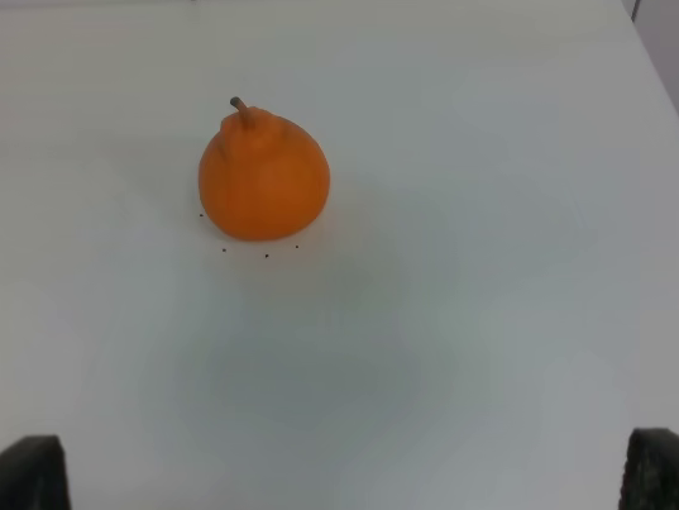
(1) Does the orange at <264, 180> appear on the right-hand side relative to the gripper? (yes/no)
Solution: no
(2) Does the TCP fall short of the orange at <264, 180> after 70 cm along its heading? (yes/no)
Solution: no
